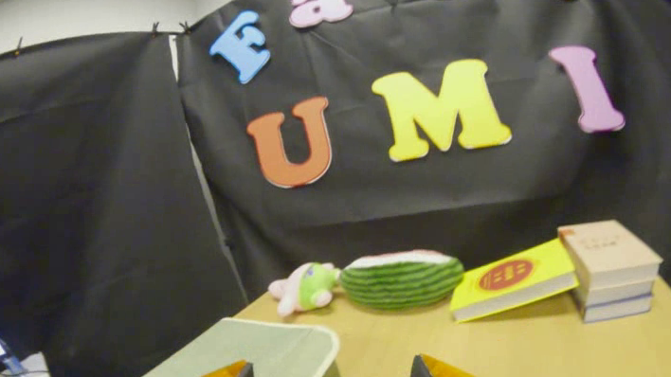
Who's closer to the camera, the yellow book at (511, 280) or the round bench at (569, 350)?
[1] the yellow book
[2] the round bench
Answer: 2
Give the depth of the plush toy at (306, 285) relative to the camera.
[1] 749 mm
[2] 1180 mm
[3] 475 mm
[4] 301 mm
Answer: 1
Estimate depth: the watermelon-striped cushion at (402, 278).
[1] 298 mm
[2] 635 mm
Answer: 2
